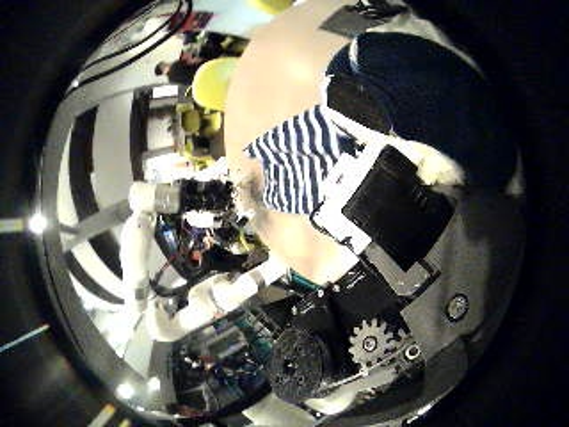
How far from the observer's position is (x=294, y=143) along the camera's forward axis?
0.868 feet

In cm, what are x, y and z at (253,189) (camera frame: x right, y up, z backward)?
(-10.2, 7.9, -50.1)

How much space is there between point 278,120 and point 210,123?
2.91 m

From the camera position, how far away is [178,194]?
0.28 meters

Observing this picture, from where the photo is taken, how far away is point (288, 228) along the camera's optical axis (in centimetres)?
40.6

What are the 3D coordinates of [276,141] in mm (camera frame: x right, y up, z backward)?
(-9, 157, -285)

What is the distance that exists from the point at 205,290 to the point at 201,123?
3123 mm

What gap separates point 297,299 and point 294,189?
543 mm

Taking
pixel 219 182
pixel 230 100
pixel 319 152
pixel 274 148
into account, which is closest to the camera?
pixel 319 152

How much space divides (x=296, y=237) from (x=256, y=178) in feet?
0.79

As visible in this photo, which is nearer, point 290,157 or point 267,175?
point 290,157

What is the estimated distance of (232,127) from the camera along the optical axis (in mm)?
506

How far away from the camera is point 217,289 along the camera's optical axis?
446 mm

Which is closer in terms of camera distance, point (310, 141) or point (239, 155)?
point (310, 141)

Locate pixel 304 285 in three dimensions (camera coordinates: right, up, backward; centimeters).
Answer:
(10.6, -32.5, -52.7)

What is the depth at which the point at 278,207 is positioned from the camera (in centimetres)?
39.0

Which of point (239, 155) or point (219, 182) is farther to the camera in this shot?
point (239, 155)

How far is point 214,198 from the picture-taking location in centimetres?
31.8

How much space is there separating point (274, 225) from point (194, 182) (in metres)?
0.28

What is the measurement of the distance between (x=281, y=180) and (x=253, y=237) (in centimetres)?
161.4

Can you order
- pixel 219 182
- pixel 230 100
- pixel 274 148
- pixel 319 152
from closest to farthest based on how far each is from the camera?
pixel 319 152, pixel 274 148, pixel 219 182, pixel 230 100

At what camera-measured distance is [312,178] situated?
282 millimetres

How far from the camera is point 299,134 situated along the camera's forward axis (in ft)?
0.83
